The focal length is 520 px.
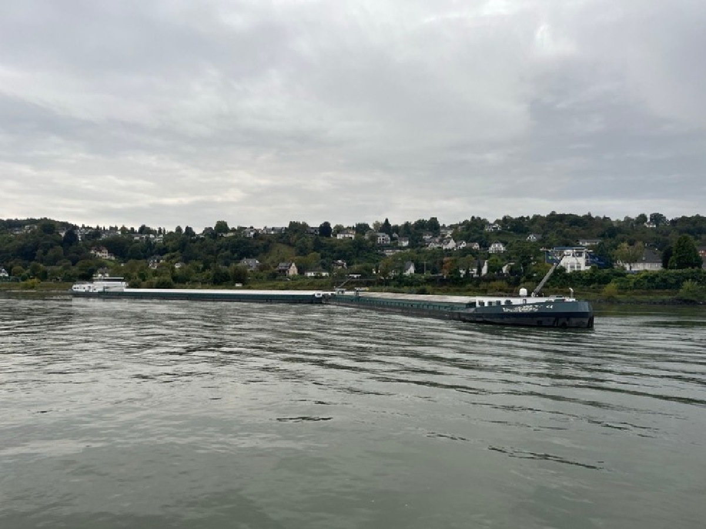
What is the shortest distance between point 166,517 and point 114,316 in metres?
55.9

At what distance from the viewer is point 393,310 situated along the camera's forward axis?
73.2 metres

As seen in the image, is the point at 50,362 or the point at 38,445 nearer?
the point at 38,445

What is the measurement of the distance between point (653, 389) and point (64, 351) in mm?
31607

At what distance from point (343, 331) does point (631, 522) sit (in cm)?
3582

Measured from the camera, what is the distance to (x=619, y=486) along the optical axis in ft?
38.7

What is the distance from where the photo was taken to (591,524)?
9953 millimetres

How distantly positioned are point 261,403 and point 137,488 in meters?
7.56

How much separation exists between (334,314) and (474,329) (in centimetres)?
2413

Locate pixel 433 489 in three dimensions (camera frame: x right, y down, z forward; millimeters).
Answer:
(1778, 4978, 11500)

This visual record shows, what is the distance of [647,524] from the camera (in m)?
10.0

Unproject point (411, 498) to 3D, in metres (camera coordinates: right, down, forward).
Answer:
(1.25, 4.96, 11.06)

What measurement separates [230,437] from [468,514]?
24.3 ft

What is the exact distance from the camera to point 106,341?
3666cm

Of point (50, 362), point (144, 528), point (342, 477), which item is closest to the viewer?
point (144, 528)

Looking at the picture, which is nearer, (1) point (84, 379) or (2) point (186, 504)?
(2) point (186, 504)

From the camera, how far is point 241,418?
55.7 ft

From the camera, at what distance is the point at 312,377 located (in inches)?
939

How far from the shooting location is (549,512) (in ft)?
34.1

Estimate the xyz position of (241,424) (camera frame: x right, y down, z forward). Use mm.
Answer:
(-3476, 4994, 16297)

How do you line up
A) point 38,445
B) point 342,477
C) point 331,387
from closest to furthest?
1. point 342,477
2. point 38,445
3. point 331,387

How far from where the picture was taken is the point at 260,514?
10.3m

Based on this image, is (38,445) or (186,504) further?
(38,445)
